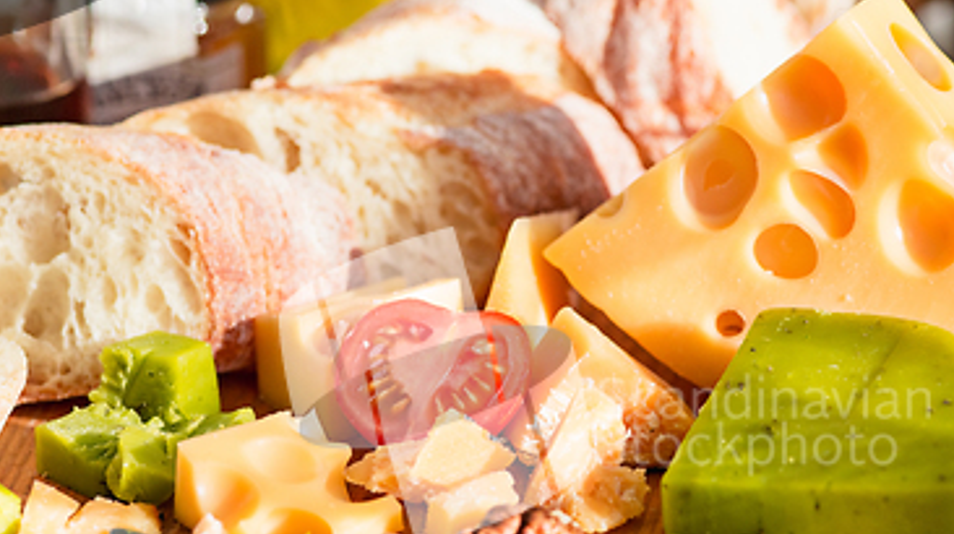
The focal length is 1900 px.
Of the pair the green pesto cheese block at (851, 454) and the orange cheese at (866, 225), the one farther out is the orange cheese.
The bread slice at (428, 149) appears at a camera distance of 47.3 cm.
